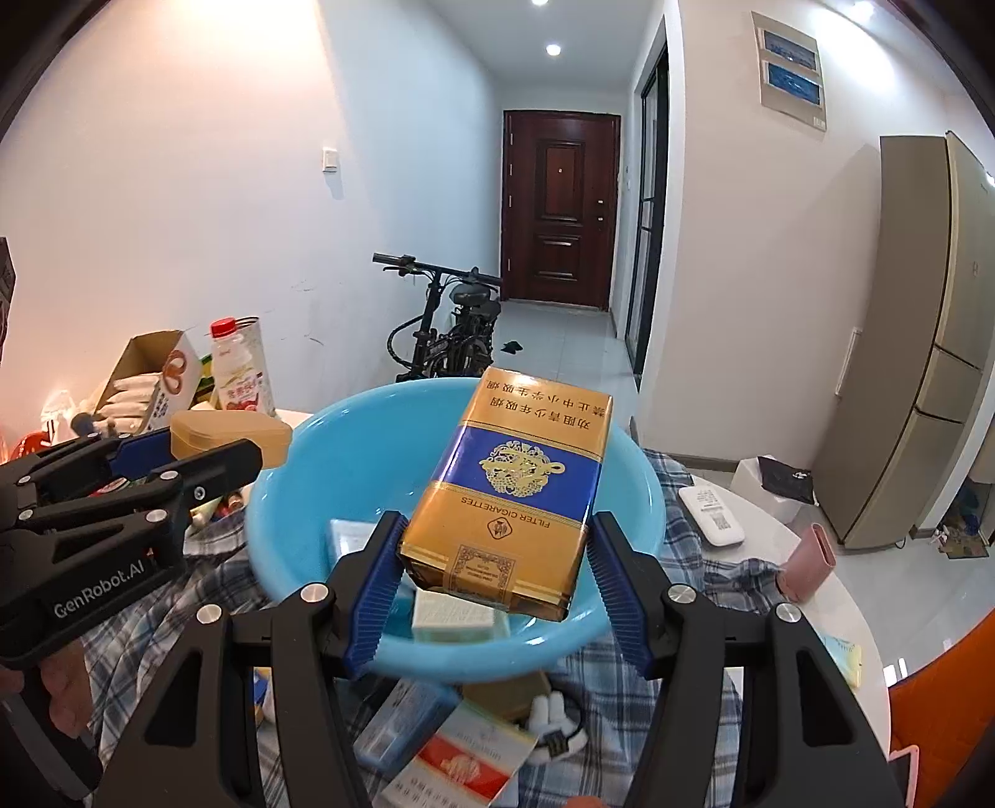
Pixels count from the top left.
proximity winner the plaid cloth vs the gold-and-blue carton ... gold-and-blue carton
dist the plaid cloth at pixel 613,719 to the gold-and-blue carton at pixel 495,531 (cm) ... 22.9
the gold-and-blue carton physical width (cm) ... 5.0
